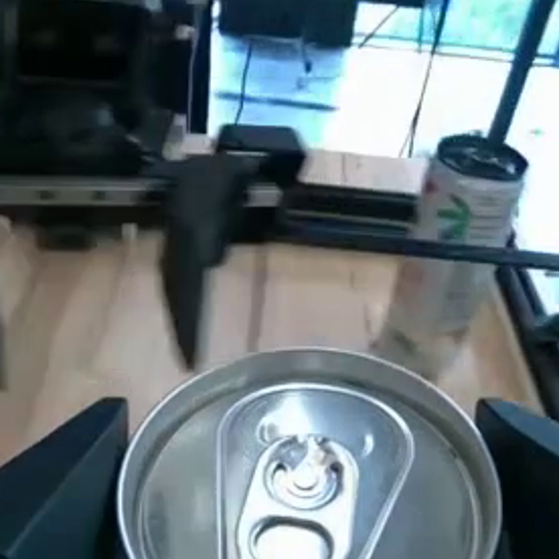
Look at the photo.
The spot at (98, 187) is 19.3 centimetres above the table.
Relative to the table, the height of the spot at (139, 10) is 25.5 centimetres.
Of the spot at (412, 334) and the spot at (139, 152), the spot at (139, 152) is higher.
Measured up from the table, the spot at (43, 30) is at 24.7 centimetres.
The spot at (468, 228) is 12.5 centimetres above the table.
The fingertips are 23.9 centimetres off the table.
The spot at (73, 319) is 0.0 centimetres above the table.
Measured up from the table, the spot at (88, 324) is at 0.0 centimetres.
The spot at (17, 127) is 21.3 centimetres above the table.
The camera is 32.3 centimetres above the table.
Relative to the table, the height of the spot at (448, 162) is 15.6 centimetres.
